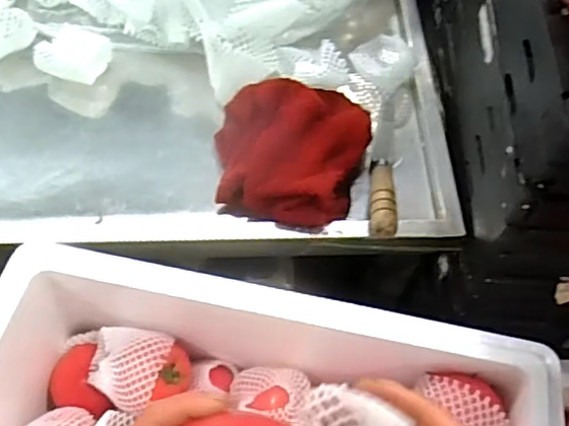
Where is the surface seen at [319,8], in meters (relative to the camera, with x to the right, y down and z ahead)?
(0.041, -0.241, 0.702)

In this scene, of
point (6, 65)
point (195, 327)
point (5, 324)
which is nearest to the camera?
point (5, 324)

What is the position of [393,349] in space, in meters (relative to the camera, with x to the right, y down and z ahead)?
(0.106, 0.132, 0.577)

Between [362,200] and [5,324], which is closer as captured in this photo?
[5,324]

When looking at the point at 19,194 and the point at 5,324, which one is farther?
the point at 19,194

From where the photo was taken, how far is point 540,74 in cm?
45.7

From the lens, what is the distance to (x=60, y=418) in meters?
0.574

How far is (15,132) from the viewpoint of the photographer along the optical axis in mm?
664

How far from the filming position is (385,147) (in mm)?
668

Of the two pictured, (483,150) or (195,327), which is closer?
(483,150)

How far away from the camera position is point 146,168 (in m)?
0.649

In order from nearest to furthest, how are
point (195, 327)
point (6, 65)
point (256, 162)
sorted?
point (256, 162) → point (195, 327) → point (6, 65)

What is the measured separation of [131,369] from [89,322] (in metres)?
0.105

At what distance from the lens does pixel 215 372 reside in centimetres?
64.4

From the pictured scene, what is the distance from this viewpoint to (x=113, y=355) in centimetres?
60.1

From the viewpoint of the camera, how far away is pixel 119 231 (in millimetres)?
598

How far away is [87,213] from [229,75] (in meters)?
0.216

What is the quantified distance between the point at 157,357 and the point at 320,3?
43.8 cm

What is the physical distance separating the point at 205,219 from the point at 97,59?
0.252m

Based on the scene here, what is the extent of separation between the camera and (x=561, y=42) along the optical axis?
1.495ft

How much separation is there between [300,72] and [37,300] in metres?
0.365

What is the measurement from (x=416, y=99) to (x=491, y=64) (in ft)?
0.484

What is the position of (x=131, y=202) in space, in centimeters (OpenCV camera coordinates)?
(-16.0, -1.1, 62.4)
